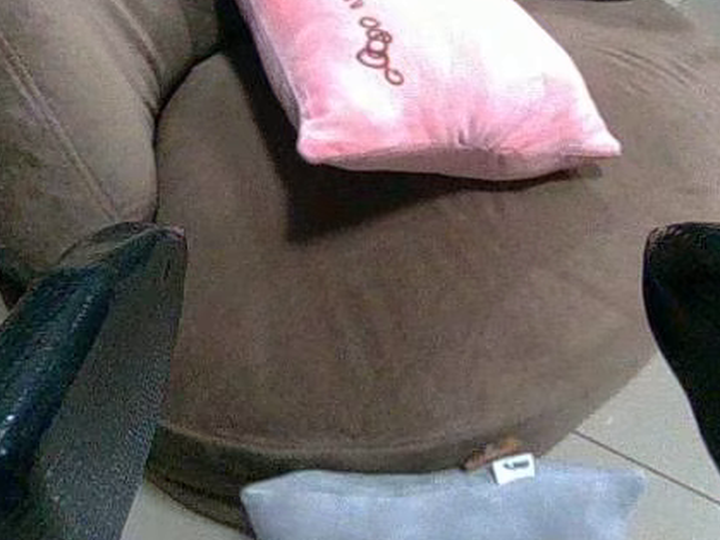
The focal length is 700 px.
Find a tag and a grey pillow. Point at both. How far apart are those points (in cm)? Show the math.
Tag: at (518, 468), depth ~ 48.2 cm
Grey pillow: at (440, 539), depth ~ 45.8 cm
Offset across the image ~ 6.7 cm
Depth offset = 48.2 - 45.8 = 2.4 cm
Straight-line distance = sqrt(offset across the image**2 + depth offset**2) = sqrt(6.7**2 + 2.4**2) = 7.1 cm
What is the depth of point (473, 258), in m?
0.529
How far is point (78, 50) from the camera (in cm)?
48.0
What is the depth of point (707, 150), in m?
0.635
